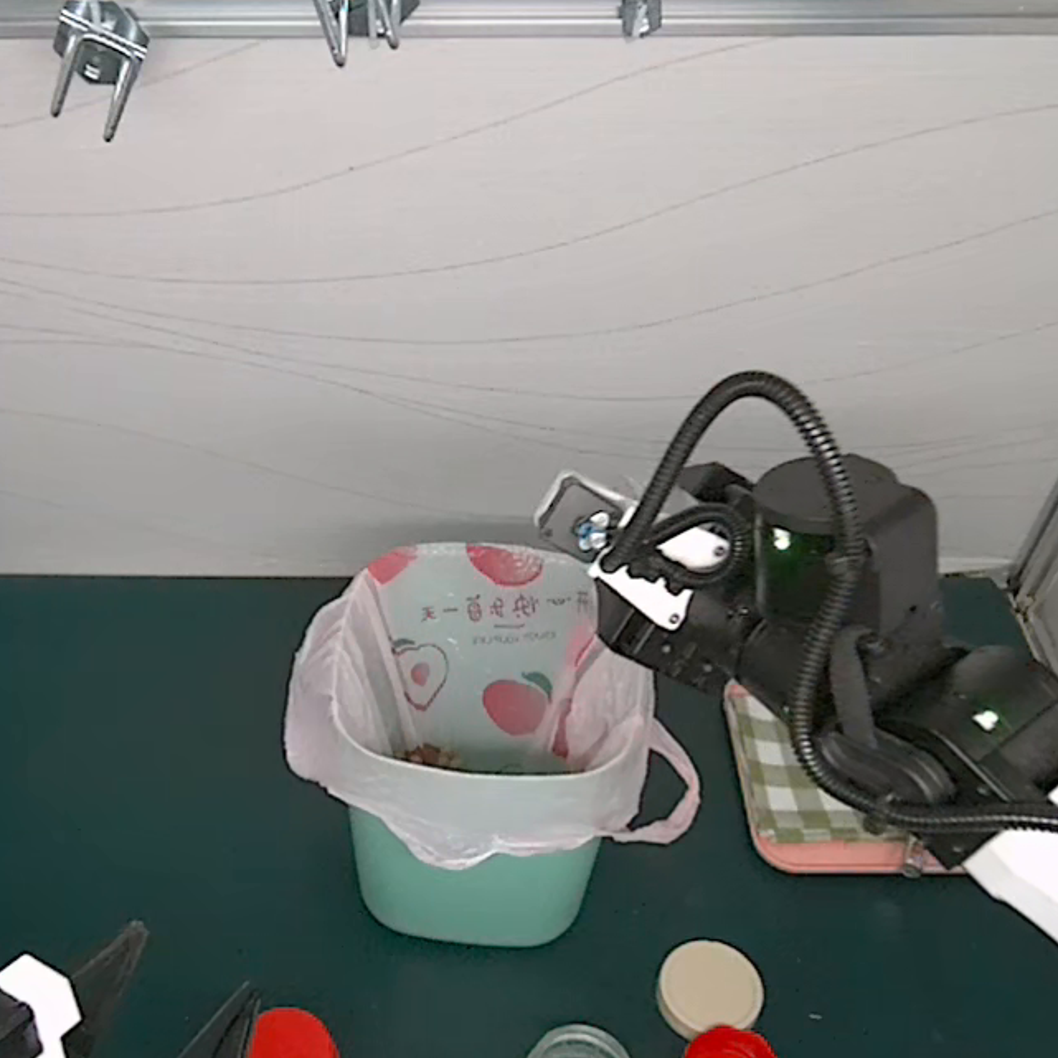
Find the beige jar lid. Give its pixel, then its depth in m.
(707, 982), 0.942 m
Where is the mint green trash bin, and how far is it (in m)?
(537, 895), 0.933 m
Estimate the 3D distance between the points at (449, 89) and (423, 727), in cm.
48.2
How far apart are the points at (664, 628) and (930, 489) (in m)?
0.71
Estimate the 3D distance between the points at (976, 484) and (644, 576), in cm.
78.2
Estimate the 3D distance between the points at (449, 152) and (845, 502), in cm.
59.6
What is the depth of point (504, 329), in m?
1.09
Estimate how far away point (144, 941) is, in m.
0.65
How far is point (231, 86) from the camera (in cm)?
88.4
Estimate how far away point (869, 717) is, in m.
0.51
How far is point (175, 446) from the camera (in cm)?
113.7
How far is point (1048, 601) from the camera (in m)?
1.27
